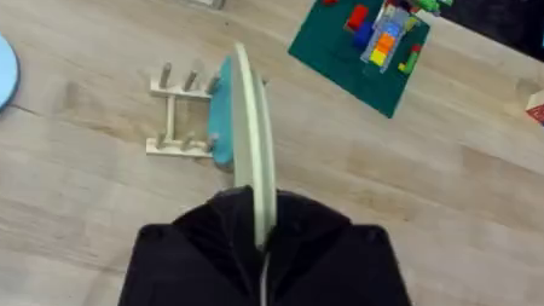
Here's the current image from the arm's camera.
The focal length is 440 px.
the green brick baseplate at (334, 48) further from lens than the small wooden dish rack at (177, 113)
Yes.
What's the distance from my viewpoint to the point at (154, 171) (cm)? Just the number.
47.3
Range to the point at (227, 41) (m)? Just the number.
0.535
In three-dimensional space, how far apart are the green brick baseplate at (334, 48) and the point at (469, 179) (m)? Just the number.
0.255
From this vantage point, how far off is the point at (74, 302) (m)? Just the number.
0.420
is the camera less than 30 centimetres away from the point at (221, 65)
No.
